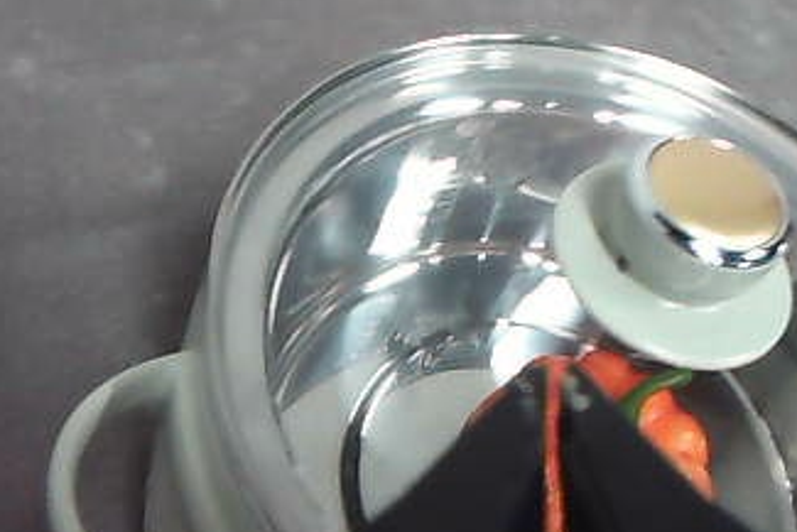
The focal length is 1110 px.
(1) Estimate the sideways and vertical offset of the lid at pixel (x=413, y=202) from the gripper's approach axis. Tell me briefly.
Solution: Shift 0.048 m left and 0.071 m down.
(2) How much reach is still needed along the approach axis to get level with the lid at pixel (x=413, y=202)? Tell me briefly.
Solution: Around 0.242 m forward.
